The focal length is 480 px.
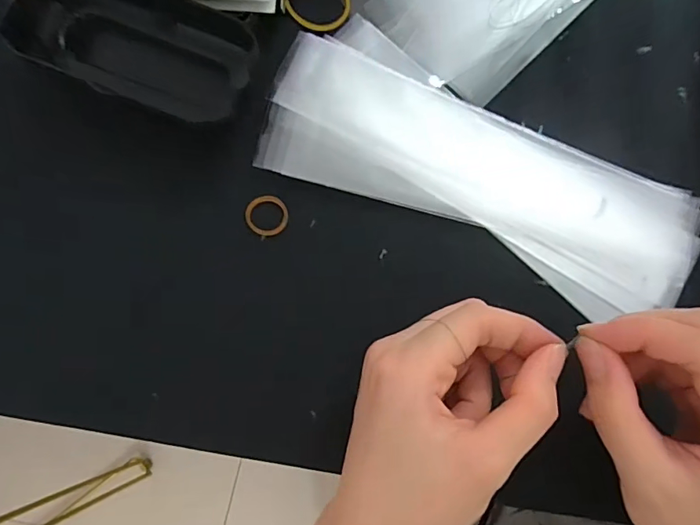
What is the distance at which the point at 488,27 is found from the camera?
245mm

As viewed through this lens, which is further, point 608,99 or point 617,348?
point 608,99

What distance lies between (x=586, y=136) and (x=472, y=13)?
85 mm

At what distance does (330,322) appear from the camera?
0.337 meters

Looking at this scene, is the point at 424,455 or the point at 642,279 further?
the point at 642,279

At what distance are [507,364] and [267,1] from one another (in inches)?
7.72

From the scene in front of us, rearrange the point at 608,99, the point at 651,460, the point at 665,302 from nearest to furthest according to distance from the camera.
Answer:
the point at 651,460, the point at 665,302, the point at 608,99

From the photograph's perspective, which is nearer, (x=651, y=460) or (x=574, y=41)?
(x=651, y=460)

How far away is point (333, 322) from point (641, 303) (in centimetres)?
19.4

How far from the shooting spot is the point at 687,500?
149 millimetres

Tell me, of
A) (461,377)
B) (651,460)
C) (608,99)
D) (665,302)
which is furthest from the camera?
(608,99)

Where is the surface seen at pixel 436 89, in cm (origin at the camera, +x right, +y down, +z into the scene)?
(4.4, -8.5, 24.0)

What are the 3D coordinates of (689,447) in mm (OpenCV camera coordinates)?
(121, 66, 158)

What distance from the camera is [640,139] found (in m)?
0.235

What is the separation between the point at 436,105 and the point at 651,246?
0.125 m

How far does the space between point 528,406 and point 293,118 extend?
168 mm

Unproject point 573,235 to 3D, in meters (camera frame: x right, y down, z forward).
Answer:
(0.109, -0.013, 0.226)

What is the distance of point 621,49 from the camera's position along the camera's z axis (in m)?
0.245

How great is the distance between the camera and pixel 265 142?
23.9cm

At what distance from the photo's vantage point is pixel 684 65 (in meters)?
0.242

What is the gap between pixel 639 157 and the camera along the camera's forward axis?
0.232 meters

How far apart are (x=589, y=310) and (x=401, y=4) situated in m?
0.182

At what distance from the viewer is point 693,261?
221mm
